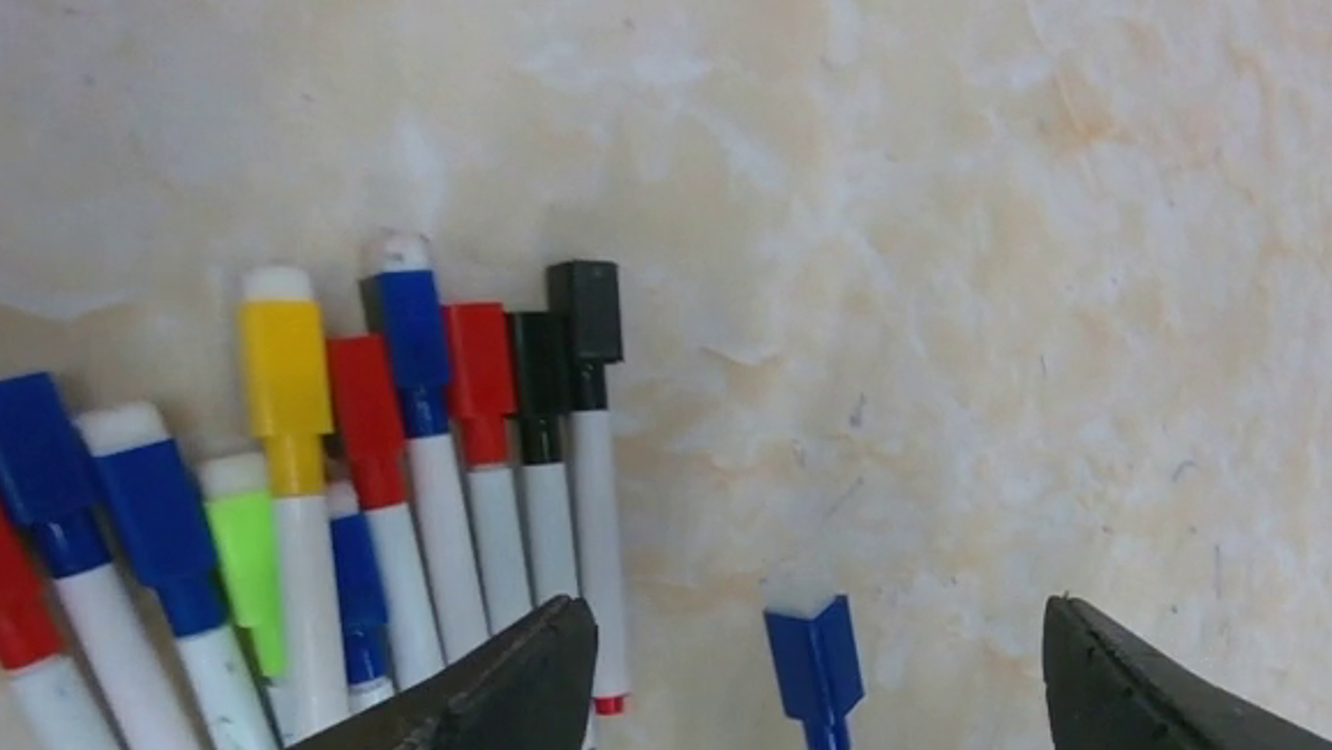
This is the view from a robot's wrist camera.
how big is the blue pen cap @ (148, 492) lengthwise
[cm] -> Around 4.1 cm.
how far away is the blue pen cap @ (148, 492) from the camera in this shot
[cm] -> Around 16.7 cm.
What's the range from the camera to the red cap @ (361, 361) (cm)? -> Around 18.8 cm.
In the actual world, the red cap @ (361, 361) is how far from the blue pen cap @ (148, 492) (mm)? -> Around 42 mm.
